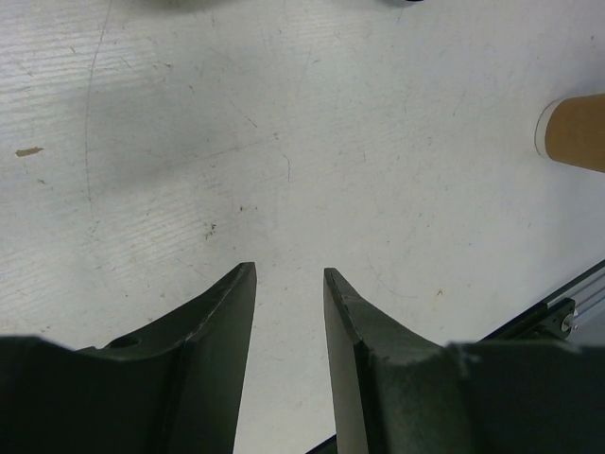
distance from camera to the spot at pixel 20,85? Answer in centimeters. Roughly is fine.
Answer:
Close to 19 cm.
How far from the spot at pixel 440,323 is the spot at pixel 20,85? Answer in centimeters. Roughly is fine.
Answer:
Close to 42 cm.
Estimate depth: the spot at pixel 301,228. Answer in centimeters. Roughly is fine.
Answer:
The depth is 30 cm.
